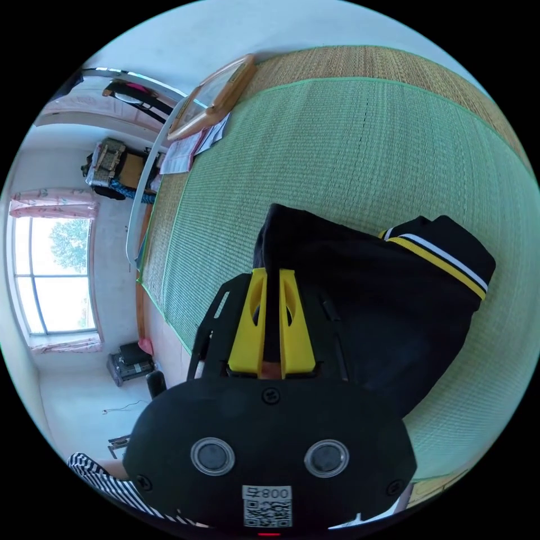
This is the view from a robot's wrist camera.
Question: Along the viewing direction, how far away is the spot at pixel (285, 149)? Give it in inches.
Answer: It's 10.4 in away.

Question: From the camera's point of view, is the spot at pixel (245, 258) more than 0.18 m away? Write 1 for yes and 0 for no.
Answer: 1

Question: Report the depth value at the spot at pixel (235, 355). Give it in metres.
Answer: Somewhere near 0.063 m.

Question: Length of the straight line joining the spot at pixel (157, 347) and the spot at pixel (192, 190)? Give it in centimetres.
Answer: About 343.5 cm, straight-line.

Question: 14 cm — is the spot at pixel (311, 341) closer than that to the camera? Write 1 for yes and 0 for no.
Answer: 1

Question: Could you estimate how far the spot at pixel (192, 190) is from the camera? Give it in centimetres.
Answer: The spot at pixel (192, 190) sits about 44.4 cm away.

